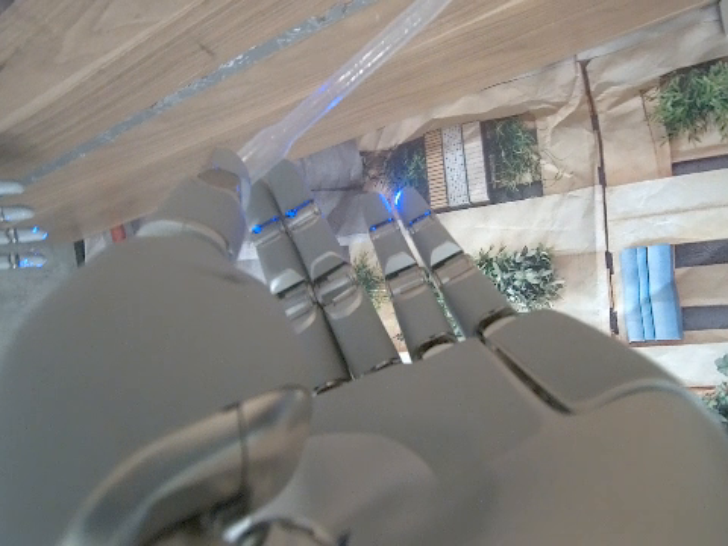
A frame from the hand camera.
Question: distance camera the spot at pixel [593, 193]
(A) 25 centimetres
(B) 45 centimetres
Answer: B

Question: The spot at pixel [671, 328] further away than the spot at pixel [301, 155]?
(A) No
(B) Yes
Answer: A

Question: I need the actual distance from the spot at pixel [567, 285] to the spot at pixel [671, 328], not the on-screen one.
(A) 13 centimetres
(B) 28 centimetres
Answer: A

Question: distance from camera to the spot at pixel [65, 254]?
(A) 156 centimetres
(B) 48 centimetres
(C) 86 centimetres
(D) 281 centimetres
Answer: C

